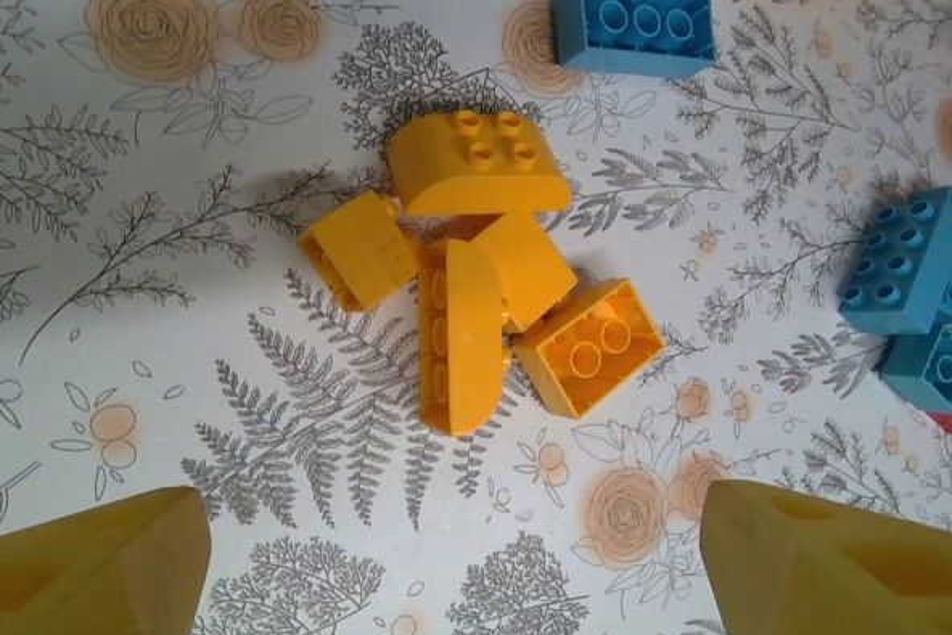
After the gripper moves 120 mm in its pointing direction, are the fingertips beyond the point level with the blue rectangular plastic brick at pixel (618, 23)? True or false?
False
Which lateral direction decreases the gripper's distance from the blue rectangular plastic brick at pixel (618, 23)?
Right
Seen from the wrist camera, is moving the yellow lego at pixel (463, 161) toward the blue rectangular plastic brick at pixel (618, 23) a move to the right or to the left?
Right
